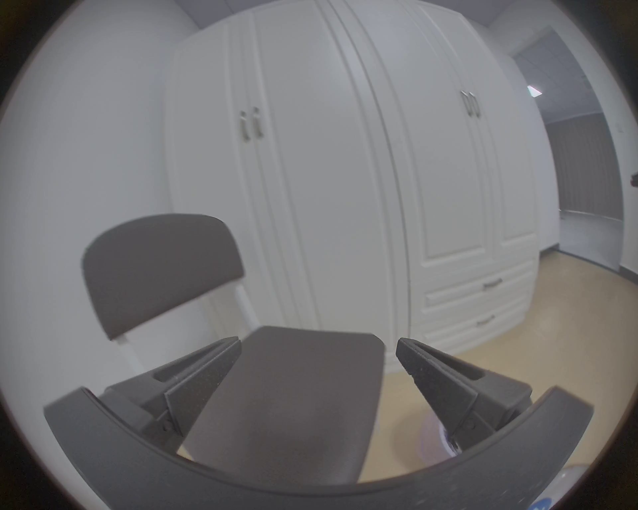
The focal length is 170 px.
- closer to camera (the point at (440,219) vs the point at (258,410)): The point at (258,410).
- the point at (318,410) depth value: 210 millimeters.
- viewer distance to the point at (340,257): 537 millimeters.
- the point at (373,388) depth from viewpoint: 231 millimeters.
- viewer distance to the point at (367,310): 575 millimeters.
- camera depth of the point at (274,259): 552 millimeters.
